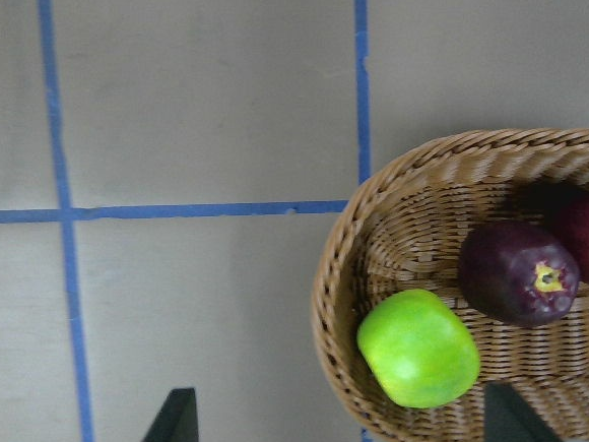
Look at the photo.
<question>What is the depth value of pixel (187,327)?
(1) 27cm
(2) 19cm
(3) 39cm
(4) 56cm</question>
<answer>3</answer>
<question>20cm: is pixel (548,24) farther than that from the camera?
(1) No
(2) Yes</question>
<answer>2</answer>
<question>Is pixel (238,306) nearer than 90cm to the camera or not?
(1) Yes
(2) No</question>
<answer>1</answer>
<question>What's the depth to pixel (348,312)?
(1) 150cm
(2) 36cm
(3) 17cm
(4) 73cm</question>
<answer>2</answer>
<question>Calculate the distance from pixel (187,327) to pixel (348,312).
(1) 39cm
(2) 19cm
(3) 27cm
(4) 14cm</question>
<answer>4</answer>
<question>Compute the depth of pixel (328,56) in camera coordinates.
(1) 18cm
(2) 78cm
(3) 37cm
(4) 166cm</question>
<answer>3</answer>
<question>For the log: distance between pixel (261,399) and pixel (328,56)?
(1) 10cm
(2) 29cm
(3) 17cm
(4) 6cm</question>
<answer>2</answer>
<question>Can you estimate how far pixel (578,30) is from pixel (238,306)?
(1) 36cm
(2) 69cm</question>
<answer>1</answer>
